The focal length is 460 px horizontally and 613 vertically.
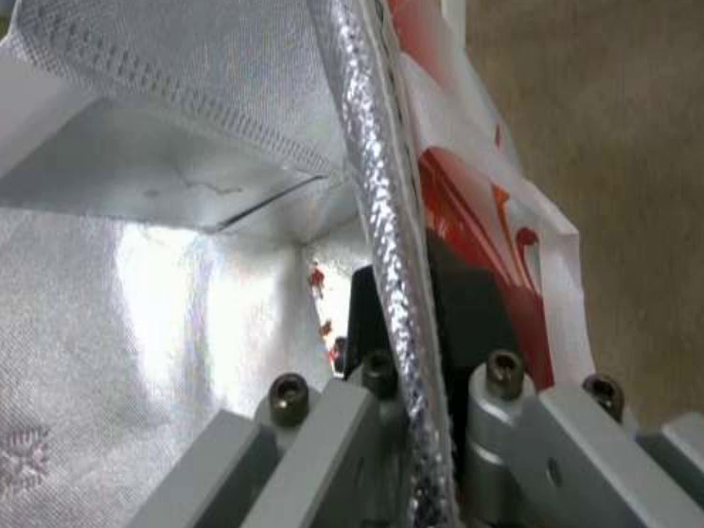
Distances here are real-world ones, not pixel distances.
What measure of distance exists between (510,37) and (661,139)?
0.365m

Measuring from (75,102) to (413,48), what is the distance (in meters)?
0.112

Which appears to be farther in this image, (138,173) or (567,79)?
(567,79)

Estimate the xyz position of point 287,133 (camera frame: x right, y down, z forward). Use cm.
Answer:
(-2.6, -3.9, 18.5)

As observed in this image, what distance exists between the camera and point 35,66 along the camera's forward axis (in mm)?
138

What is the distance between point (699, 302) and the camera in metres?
0.677

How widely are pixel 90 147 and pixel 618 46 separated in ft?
3.415

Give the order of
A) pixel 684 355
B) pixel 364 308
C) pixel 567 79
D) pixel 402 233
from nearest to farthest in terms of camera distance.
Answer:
pixel 402 233
pixel 364 308
pixel 684 355
pixel 567 79

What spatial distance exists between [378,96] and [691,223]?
2.778 feet

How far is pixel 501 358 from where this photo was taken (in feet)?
0.314

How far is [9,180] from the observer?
0.581 feet

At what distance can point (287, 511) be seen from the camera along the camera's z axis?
0.219ft

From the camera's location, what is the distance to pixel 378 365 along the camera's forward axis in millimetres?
101

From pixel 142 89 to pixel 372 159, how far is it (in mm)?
99

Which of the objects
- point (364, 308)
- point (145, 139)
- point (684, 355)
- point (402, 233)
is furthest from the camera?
point (684, 355)

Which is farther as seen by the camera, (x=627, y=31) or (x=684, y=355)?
(x=627, y=31)

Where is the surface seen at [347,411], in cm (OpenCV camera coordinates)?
(-0.1, 2.0, 8.3)

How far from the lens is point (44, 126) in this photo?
0.158 meters

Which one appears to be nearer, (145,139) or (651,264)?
(145,139)

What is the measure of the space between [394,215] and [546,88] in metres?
0.959

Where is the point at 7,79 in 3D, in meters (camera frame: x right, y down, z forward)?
(-0.104, -0.042, 0.140)

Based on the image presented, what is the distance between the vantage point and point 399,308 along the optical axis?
9.3cm

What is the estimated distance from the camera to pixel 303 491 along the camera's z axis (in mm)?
70
